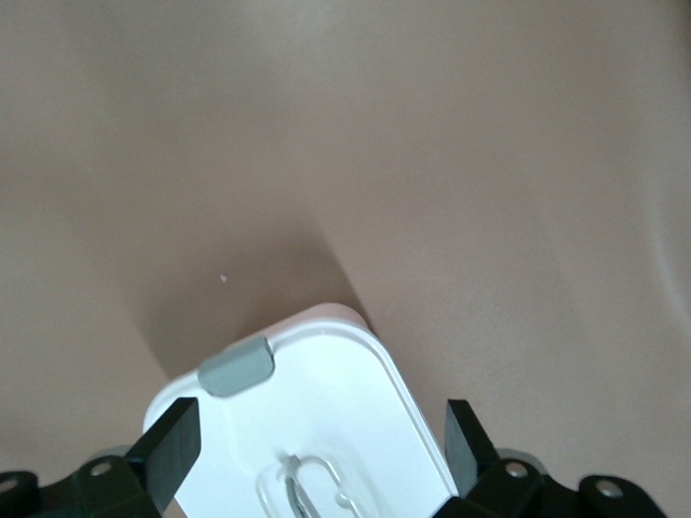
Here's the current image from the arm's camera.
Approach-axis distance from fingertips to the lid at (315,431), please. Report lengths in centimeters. roughly 19.2 cm
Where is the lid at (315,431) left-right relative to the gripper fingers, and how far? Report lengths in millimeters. 19 mm to the left
